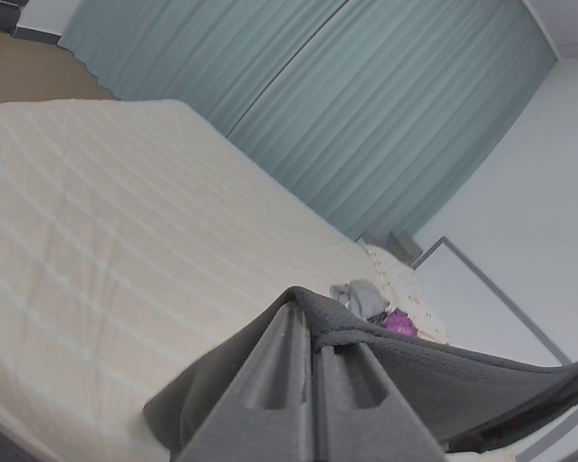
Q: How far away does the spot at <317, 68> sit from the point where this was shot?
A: ~60.1 inches
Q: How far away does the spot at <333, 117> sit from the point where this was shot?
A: ~66.3 inches
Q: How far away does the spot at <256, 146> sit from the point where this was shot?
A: ~70.3 inches
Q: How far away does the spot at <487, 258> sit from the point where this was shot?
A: ~56.2 inches
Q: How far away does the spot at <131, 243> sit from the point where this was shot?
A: ~19.8 inches
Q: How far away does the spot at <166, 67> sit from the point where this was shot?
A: ~59.9 inches
